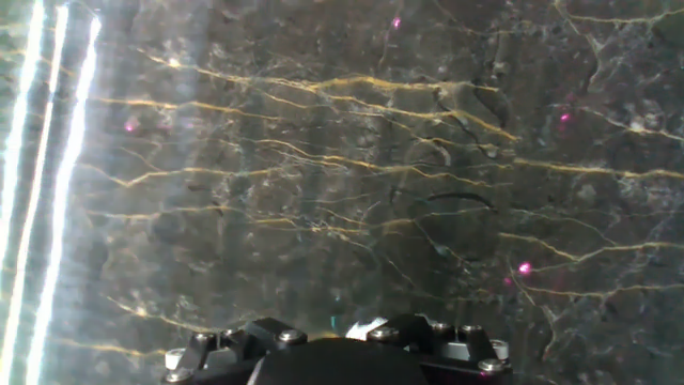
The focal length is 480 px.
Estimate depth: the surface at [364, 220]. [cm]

The surface at [364, 220] lies at roughly 27.4 centimeters from the camera.

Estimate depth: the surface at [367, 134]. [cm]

The surface at [367, 134] lies at roughly 27.2 centimeters from the camera.

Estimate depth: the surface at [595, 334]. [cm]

The surface at [595, 334] lies at roughly 26.5 centimeters from the camera.

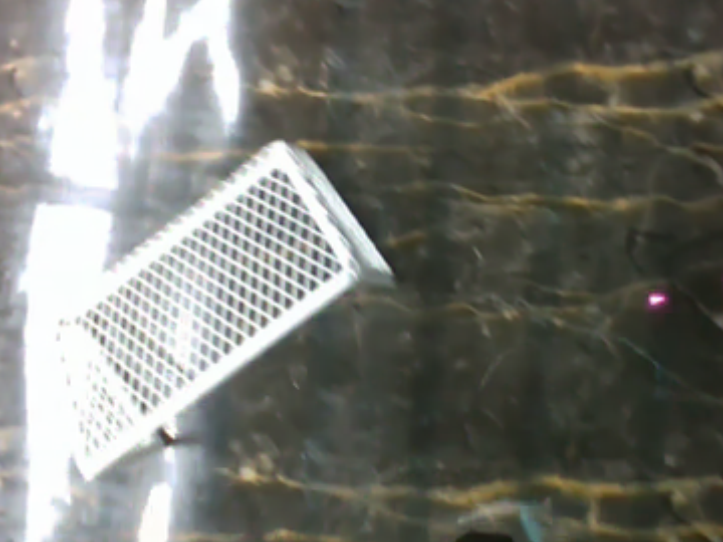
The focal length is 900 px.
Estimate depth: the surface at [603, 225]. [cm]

The surface at [603, 225] lies at roughly 31.8 centimeters from the camera.

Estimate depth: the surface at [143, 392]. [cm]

The surface at [143, 392] lies at roughly 34.8 centimeters from the camera.

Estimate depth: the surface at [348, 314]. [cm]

The surface at [348, 314] lies at roughly 33.7 centimeters from the camera.

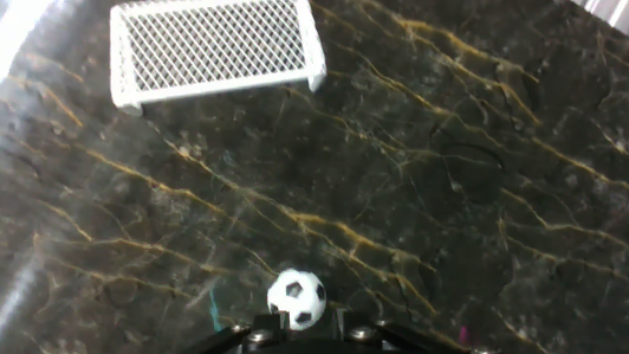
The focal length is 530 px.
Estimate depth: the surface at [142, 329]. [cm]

The surface at [142, 329] lies at roughly 33.5 centimeters from the camera.

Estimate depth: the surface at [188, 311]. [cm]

The surface at [188, 311] lies at roughly 33.8 centimeters from the camera.

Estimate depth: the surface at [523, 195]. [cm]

The surface at [523, 195] lies at roughly 36.2 centimeters from the camera.

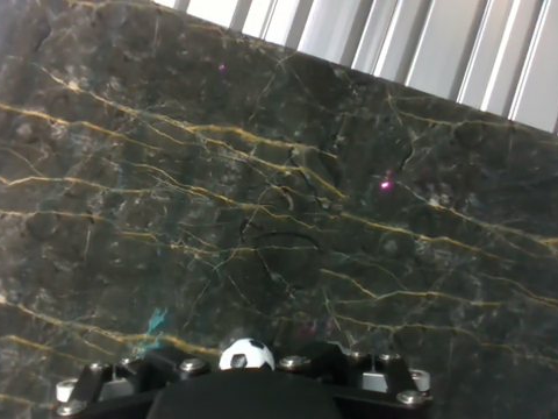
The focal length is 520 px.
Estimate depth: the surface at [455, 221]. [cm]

The surface at [455, 221] lies at roughly 37.4 centimeters from the camera.

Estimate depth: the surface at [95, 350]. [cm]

The surface at [95, 350] lies at roughly 34.3 centimeters from the camera.

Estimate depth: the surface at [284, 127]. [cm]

The surface at [284, 127] lies at roughly 36.1 centimeters from the camera.

